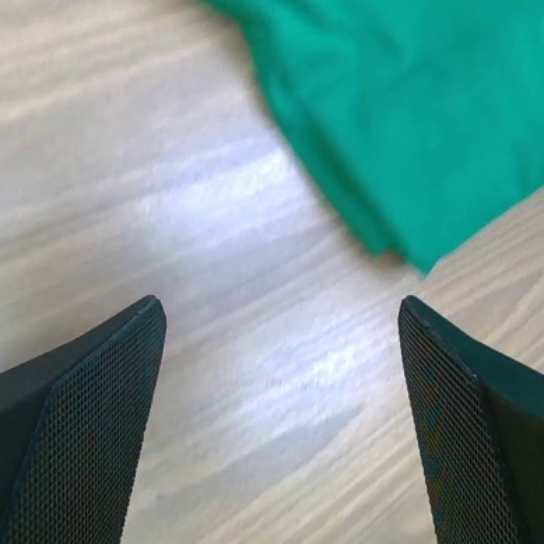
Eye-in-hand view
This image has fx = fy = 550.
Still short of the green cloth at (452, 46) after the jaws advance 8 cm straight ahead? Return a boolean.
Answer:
true
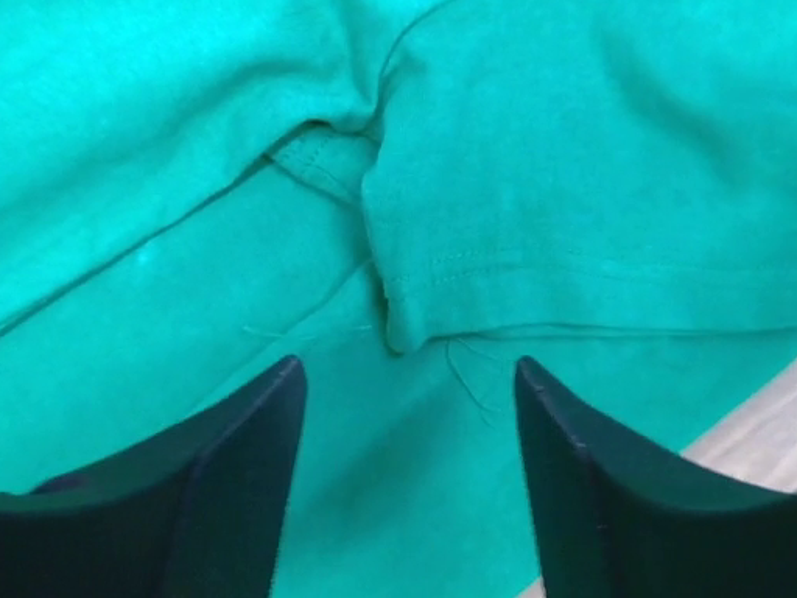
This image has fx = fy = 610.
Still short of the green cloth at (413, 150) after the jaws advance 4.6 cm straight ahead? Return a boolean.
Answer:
true
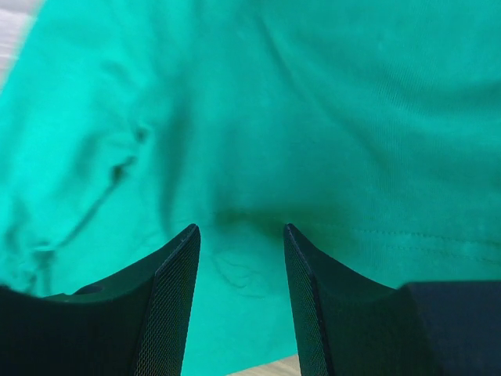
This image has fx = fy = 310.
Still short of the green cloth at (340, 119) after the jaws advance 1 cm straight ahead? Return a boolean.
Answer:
true
